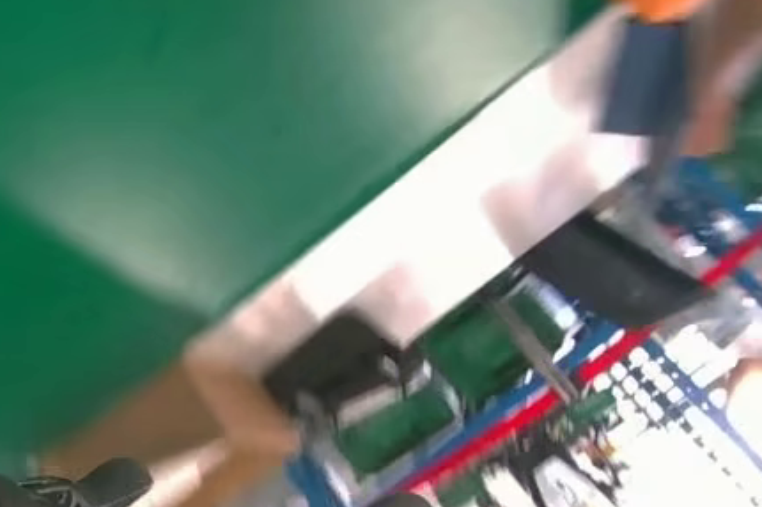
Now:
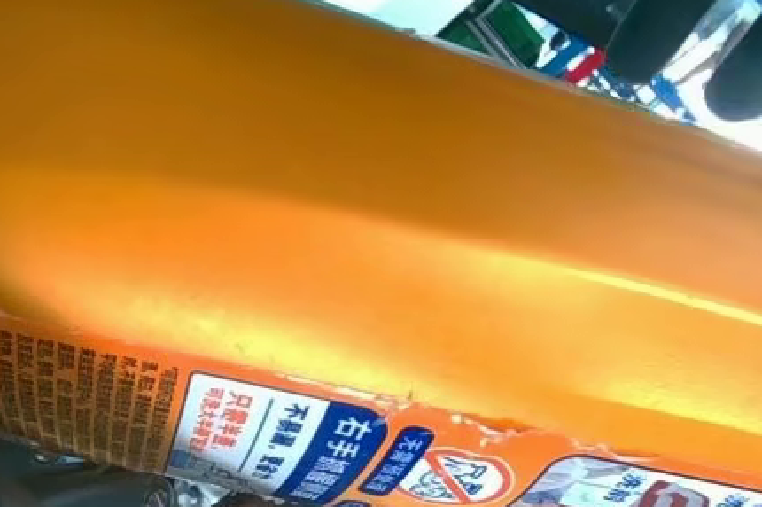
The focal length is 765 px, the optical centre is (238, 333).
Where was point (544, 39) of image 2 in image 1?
[566, 331]
